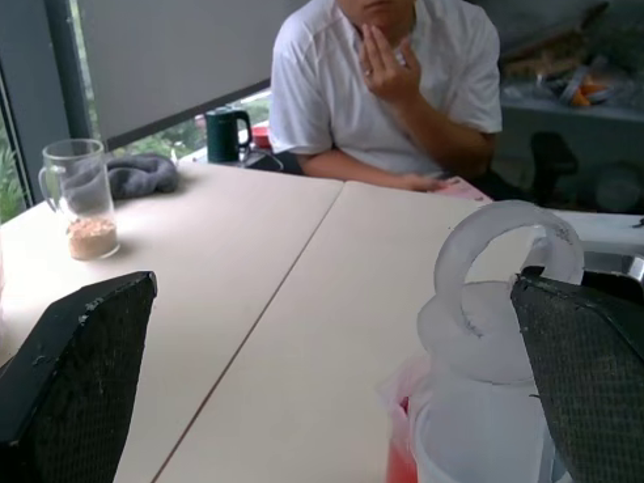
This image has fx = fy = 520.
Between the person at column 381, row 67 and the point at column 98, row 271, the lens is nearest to the point at column 98, row 271.
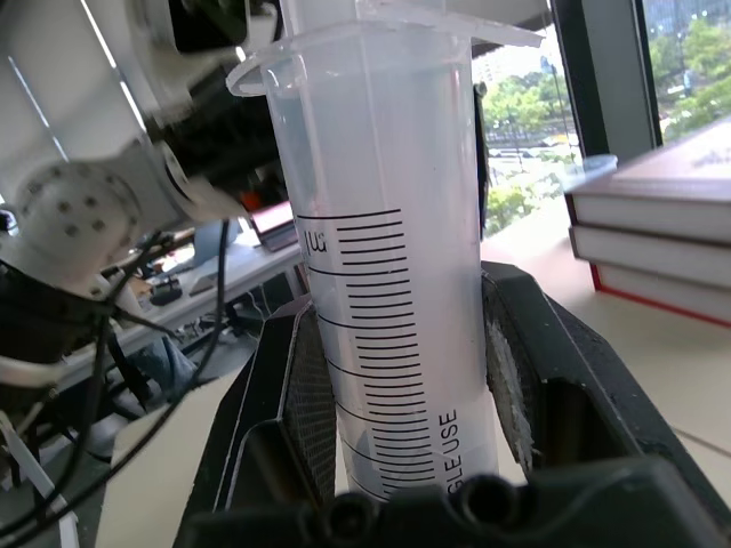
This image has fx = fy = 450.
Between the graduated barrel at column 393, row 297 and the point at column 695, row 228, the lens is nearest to the graduated barrel at column 393, row 297.
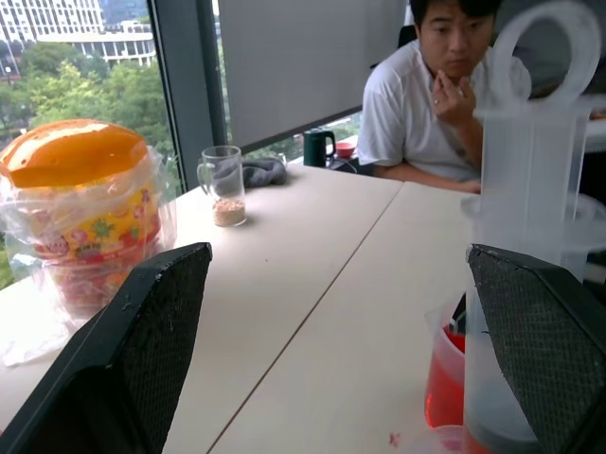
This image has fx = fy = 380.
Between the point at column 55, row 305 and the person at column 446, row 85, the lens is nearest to the point at column 55, row 305.
